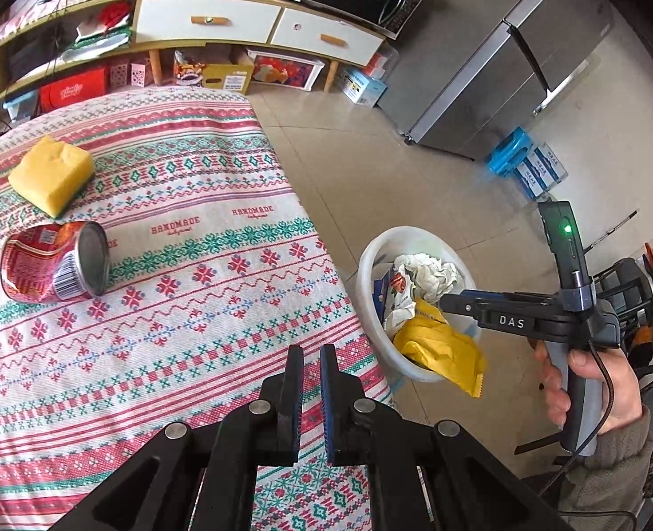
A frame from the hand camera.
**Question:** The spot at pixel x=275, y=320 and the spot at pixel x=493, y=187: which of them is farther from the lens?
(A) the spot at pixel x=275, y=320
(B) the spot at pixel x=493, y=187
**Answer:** (B) the spot at pixel x=493, y=187

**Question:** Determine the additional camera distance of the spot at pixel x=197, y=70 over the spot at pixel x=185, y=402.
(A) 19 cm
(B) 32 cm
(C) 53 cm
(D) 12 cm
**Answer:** (C) 53 cm

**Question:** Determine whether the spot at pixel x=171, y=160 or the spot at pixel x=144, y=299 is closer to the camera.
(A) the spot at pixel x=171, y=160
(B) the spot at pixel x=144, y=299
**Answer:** (B) the spot at pixel x=144, y=299

